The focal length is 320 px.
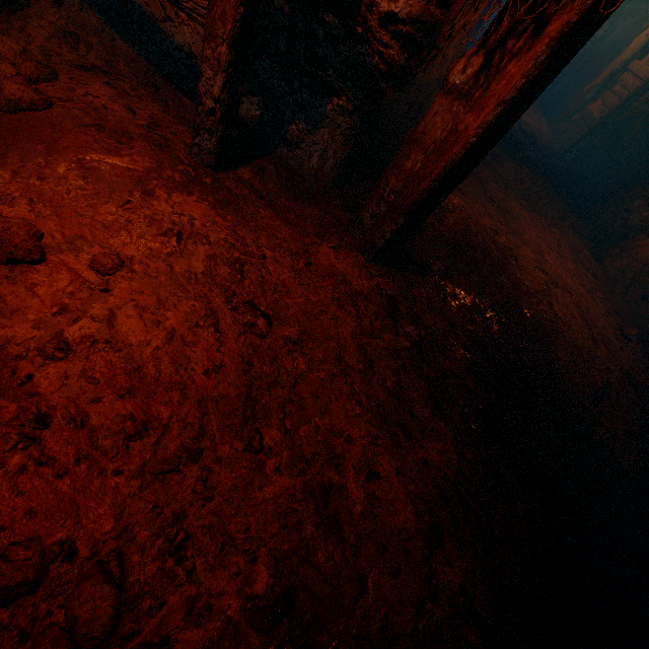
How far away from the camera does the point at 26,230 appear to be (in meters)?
1.62

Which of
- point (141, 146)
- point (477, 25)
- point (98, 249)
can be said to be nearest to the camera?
point (98, 249)

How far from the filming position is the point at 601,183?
873cm

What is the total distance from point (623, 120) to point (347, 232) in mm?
10037

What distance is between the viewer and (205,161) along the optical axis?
259 centimetres

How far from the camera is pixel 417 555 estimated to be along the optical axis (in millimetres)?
1741

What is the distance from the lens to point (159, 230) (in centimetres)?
208

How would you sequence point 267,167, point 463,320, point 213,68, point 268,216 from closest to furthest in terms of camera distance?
1. point 213,68
2. point 268,216
3. point 267,167
4. point 463,320

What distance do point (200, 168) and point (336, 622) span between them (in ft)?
9.93

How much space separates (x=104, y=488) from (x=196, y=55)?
135 inches

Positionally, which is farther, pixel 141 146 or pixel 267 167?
pixel 267 167

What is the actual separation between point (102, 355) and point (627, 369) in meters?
6.04

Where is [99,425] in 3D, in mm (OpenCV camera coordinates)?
(-1070, 481, 1546)

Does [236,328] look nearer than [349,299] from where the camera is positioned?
Yes

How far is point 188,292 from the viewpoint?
2.02 meters

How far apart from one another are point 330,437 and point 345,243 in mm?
1680

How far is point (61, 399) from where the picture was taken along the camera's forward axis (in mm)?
1520

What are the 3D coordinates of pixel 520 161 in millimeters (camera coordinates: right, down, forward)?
(4259, -3532, 7043)

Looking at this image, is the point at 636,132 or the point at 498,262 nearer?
the point at 498,262

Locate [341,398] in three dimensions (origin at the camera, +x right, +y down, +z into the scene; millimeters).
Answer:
(113, 498, 2199)

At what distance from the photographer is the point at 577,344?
3990 millimetres

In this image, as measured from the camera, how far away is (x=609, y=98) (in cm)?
934

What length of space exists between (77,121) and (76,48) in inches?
41.2
